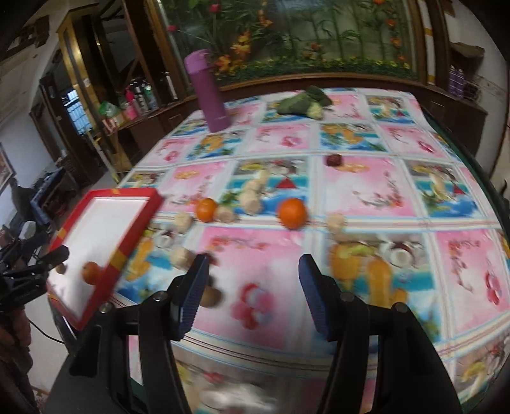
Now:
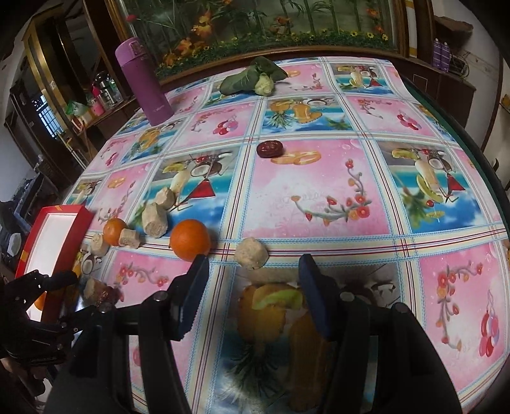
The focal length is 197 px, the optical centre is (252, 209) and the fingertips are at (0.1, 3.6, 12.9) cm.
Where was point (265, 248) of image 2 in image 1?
[345, 221]
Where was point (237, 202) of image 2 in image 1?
[317, 193]
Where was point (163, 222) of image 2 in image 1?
[259, 203]
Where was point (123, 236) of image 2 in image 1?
[223, 211]
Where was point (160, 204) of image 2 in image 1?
[256, 190]
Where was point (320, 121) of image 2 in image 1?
[363, 143]
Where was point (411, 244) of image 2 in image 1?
[429, 223]
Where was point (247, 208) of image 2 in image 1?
[325, 197]
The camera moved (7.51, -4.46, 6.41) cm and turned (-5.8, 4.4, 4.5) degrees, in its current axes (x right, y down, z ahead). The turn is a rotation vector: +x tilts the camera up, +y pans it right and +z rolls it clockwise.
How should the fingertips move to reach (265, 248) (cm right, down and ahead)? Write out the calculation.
In image 1: (345, 221)
Lens distortion: too large to triangulate
Estimated depth: about 13.7 cm
Right of the camera = (x - centre x) * depth / focal length = (265 - 252) * 13.7 / 197 = 0.9 cm
Down from the camera = (y - centre y) * depth / focal length = (248 - 209) * 13.7 / 197 = 2.7 cm
From the fingertips = (right, down, depth) - fingertips = (0.9, 2.7, 13.7) - (0.1, 3.6, 12.9) = (0.8, -0.9, 0.8) cm
If I closed now, would that point be between the fingertips? maybe
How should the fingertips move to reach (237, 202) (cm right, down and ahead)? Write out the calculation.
In image 1: (317, 193)
Lens distortion: small
With the camera's turn undone = (317, 193) rotated by (5.8, -4.4, -4.5) degrees = (299, 169)
Disparity in x = 299 - 237 = 62 px
Pixels from centre = 299 - 252 = 47 px
Depth = (focal length * move right - pixels from centre * move ahead) / disparity = (197 * 7.51 - 47 * 6.41) / 62 = (1479.47 - 301.27) / 62 = 1178.2 / 62 = 19.0 cm
Right of the camera = (x - centre x) * depth / focal length = (237 - 252) * 19.0 / 197 = -1.4 cm
Down from the camera = (y - centre y) * depth / focal length = (202 - 209) * 19.0 / 197 = -0.7 cm
From the fingertips = (right, down, depth) - fingertips = (-1.4, -0.7, 19.0) - (0.1, 3.6, 12.9) = (-1.5, -4.3, 6.1) cm
If I closed now, would that point be between the fingertips? no
